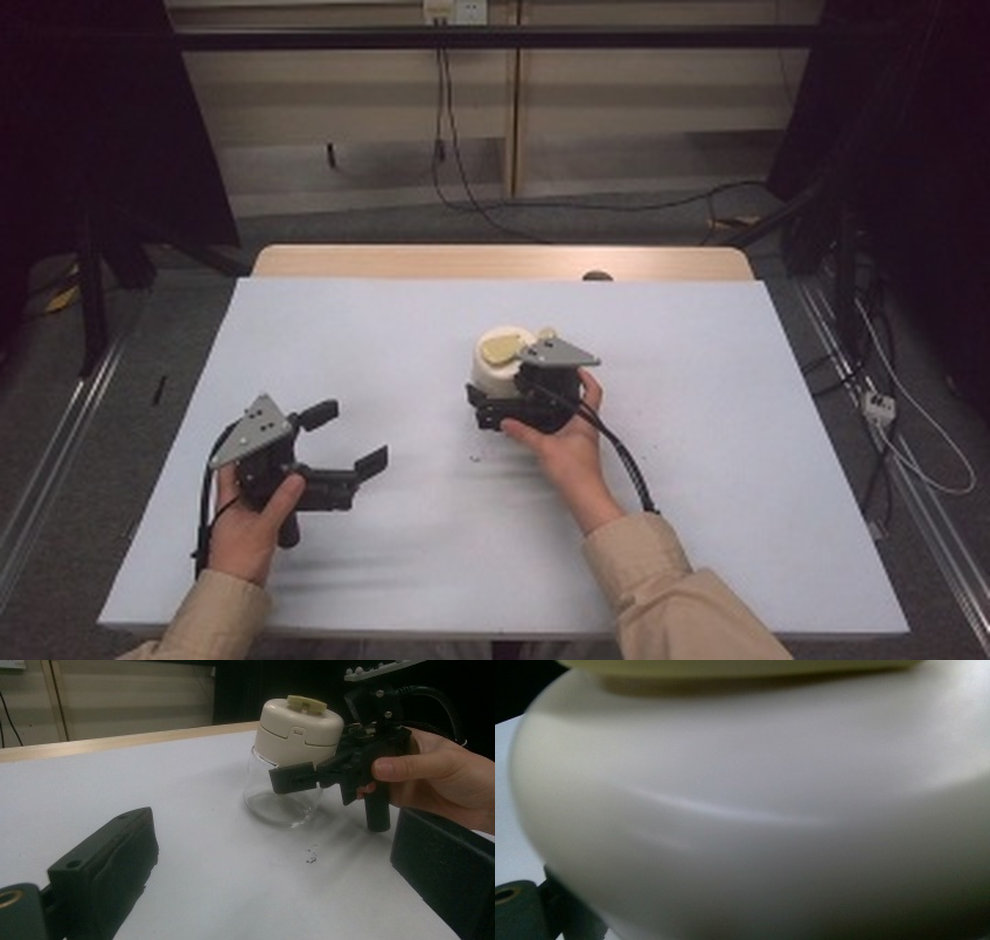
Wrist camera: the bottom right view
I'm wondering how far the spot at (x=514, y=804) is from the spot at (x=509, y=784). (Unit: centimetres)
3.7
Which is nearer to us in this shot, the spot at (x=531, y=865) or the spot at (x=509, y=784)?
spot at (x=531, y=865)
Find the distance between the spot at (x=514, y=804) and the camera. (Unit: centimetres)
19.8
